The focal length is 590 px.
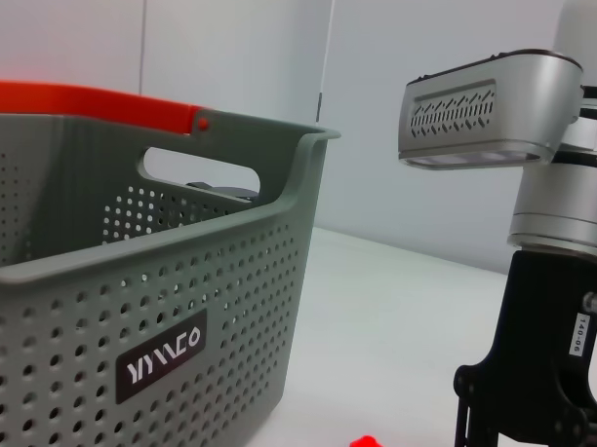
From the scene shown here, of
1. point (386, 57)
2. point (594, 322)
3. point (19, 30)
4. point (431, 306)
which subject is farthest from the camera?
point (386, 57)

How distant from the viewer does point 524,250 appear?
0.898 feet

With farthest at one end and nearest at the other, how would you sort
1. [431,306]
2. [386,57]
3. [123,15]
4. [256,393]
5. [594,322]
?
[386,57], [431,306], [123,15], [256,393], [594,322]

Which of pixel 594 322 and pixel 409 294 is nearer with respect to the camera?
pixel 594 322

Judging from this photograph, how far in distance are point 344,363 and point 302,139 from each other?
238 mm

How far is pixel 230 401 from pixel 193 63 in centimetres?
41.0

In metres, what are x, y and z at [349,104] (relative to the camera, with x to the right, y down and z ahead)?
(0.076, -0.178, 0.892)

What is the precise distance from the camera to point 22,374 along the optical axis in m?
0.193

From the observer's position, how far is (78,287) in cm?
20.3

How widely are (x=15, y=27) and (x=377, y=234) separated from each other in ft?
1.965

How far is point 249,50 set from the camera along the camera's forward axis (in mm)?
707

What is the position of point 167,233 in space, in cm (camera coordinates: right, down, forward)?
(-5.2, 0.4, 23.5)

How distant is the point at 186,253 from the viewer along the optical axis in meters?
0.251

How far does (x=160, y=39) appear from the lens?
573 millimetres

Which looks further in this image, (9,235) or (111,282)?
(9,235)

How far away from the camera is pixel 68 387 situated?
0.691 ft

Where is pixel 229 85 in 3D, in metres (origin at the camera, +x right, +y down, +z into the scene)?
(-0.080, -0.160, 0.690)

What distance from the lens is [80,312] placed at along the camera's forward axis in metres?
0.207

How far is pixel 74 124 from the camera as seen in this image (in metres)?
0.480

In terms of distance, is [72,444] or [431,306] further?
[431,306]

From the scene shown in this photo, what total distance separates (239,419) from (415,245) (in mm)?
600

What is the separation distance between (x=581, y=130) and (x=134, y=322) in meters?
0.202

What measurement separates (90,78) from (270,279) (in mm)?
287
